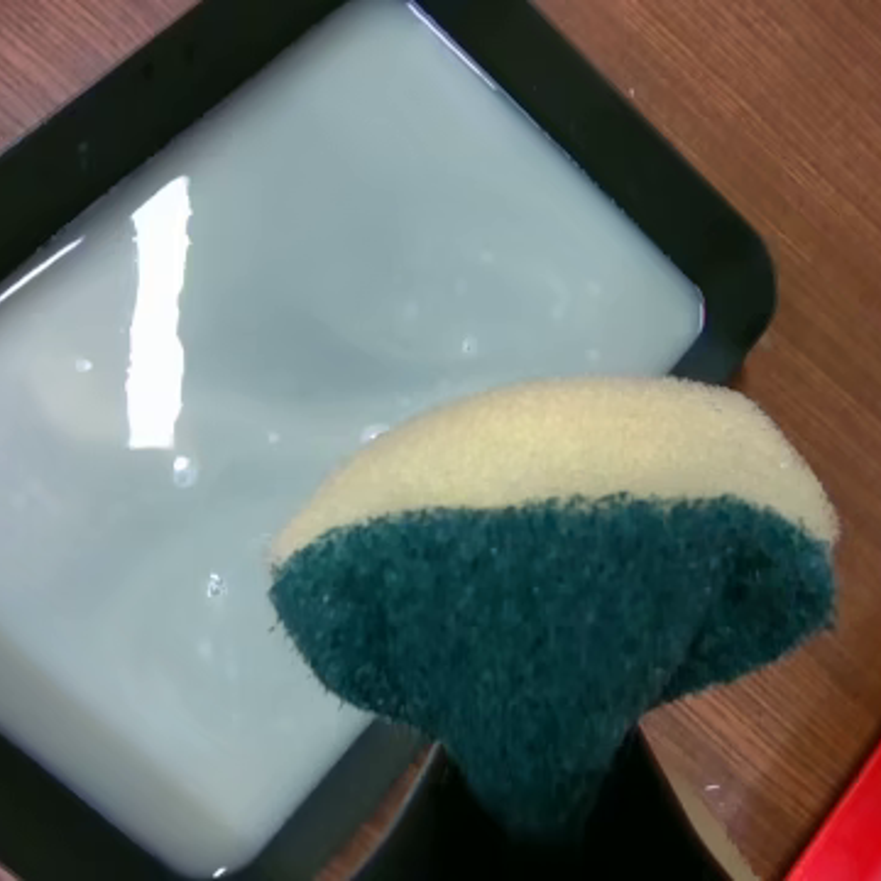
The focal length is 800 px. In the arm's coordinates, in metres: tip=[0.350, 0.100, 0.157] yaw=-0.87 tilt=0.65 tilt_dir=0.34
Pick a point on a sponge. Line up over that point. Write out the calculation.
Sponge: at (554, 561)
Where the gripper would land: (406, 622)
Error right in the picture ≈ -0.009 m (measured in the arm's xy plane; from this camera angle, the point appears right of the landing spot)
Error up in the picture ≈ 0.019 m
Picture right, in the arm's axes = (cos(yaw), sin(yaw)) = (cos(-0.87), sin(-0.87)) = (0.645, -0.764)
Picture up, in the arm's axes = (-sin(yaw), cos(yaw)) = (0.764, 0.645)
Move = error right · picture right + error up · picture up = -0.009 · (0.645, -0.764) + 0.019 · (0.764, 0.645) = (0.009, 0.019) m
Goal = tip + move = (0.350, 0.100) + (0.009, 0.019) = (0.359, 0.119) m
Length of the move = √(0.009² + 0.019²) = 0.021 m
Lined up to begin with (within 0.02 m)? 0.021 ≥ 0.02, so no
